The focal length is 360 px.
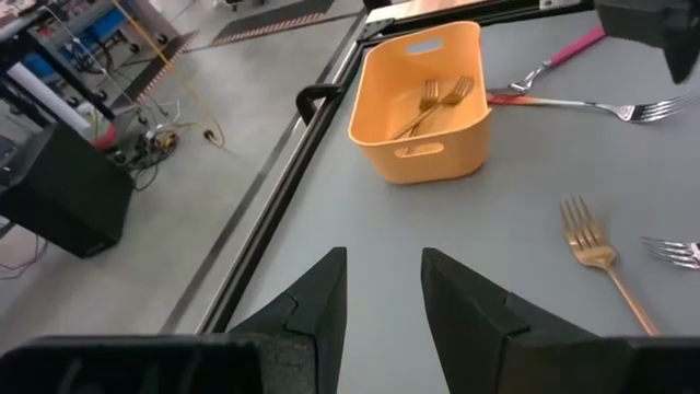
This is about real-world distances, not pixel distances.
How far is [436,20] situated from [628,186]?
430 mm

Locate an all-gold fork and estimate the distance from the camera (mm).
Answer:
(601, 259), 275 mm

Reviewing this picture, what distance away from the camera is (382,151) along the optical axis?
1.158 feet

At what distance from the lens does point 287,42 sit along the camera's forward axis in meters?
3.006

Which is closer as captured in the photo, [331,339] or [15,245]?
[331,339]

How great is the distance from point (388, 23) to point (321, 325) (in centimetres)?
67.2

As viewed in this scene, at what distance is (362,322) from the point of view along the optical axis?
31.8 centimetres

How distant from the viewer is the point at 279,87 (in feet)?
8.364

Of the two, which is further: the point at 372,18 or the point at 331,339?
the point at 372,18

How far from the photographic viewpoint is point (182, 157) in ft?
7.921

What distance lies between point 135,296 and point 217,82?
195.0 cm

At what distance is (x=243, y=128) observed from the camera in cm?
235.7

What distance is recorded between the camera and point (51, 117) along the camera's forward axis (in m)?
2.723

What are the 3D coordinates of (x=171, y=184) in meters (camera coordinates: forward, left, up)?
(2.245, 1.159, 0.100)

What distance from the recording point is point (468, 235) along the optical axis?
13.18 inches

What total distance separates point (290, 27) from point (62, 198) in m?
2.274

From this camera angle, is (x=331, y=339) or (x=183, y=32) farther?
(x=183, y=32)

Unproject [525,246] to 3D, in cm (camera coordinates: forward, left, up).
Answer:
(30.8, -15.1, -4.1)
